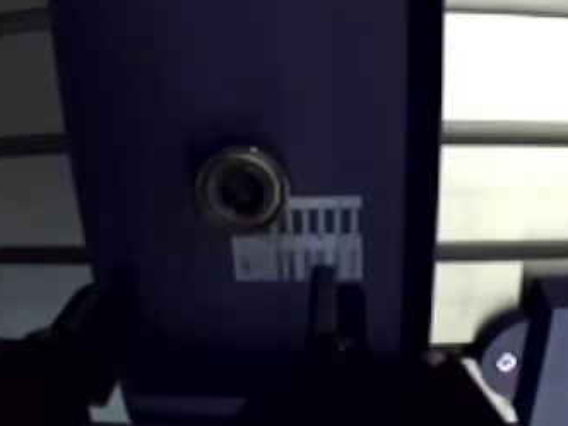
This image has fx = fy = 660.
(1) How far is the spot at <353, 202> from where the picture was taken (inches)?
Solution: ~9.6 in
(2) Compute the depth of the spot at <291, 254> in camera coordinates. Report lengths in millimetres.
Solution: ~254 mm
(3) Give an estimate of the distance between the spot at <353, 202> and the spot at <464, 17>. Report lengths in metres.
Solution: ~0.079 m
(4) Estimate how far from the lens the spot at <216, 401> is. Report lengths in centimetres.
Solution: ~26.1 cm
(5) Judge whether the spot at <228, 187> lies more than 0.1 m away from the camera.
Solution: yes
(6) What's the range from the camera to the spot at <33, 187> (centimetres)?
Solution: ~25.8 cm
